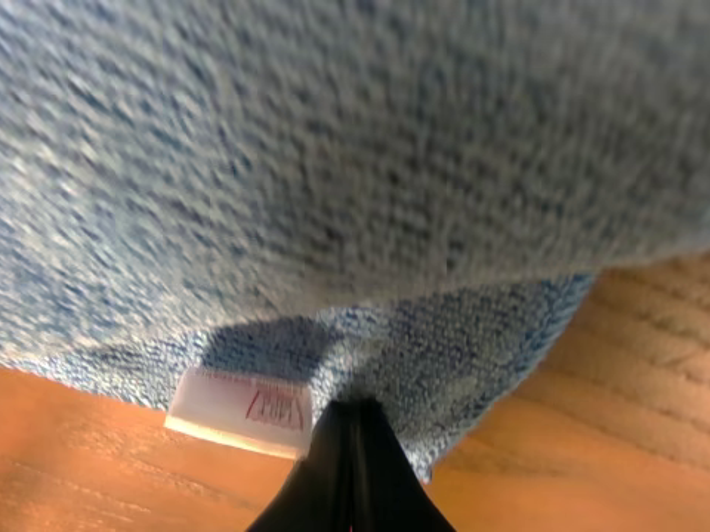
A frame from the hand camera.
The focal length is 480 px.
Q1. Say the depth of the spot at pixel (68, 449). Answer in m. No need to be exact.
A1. 0.13

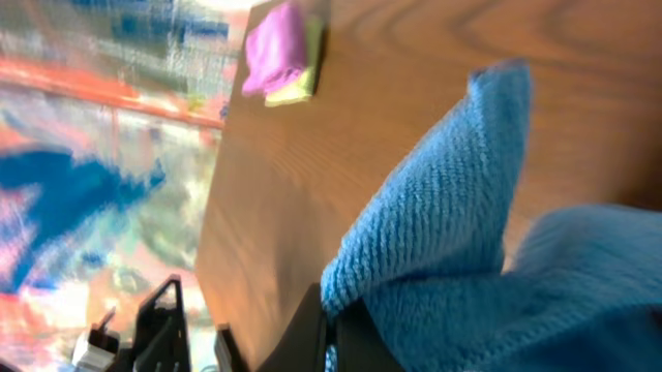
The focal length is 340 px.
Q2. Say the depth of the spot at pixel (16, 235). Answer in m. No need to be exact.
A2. 1.01

